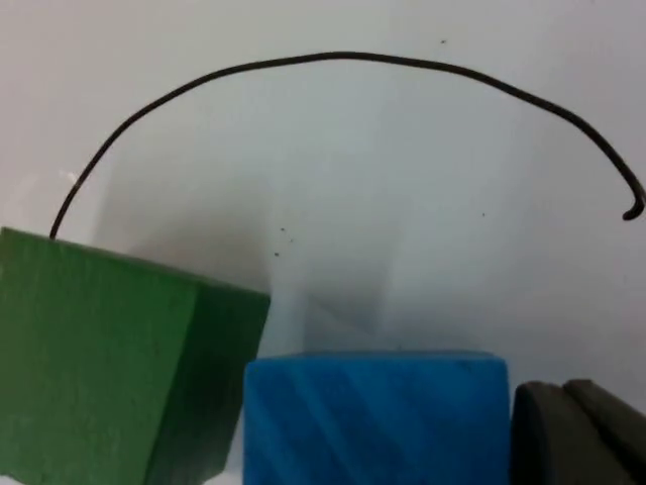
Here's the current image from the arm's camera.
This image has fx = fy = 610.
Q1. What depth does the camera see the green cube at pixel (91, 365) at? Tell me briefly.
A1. The z-distance from the camera to the green cube at pixel (91, 365) is 12.1 cm.

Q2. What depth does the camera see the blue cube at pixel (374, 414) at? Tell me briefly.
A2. The z-distance from the camera to the blue cube at pixel (374, 414) is 10.8 cm.

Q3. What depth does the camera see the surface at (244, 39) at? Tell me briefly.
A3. The z-distance from the camera to the surface at (244, 39) is 17.7 cm.

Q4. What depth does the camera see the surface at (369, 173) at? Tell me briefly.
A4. The z-distance from the camera to the surface at (369, 173) is 16.5 cm.

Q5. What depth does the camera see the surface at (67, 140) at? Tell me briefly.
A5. The z-distance from the camera to the surface at (67, 140) is 18.5 cm.

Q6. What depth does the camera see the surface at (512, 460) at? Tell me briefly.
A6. The z-distance from the camera to the surface at (512, 460) is 11.4 cm.

